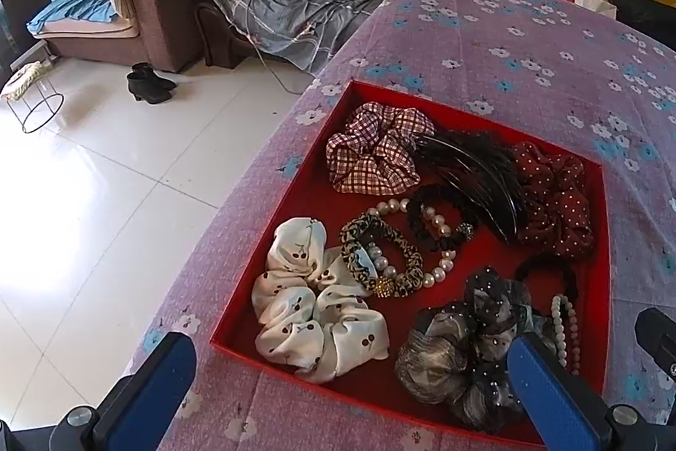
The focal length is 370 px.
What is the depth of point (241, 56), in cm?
163.3
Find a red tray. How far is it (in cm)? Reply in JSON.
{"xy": [371, 387], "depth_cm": 20.1}
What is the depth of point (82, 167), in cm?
134.5
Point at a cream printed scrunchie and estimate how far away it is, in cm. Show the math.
Position in the image: (326, 332)
Endpoints: (256, 338), (354, 278)
Apparent size = sqrt((354 - 256)^2 + (338 - 278)^2) = 115 px
Actual size ≈ 6.8 cm
Depth = focal length * actual size / apparent size = 370 * 6.8 / 115 = 21.9 cm
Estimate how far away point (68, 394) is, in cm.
85.4
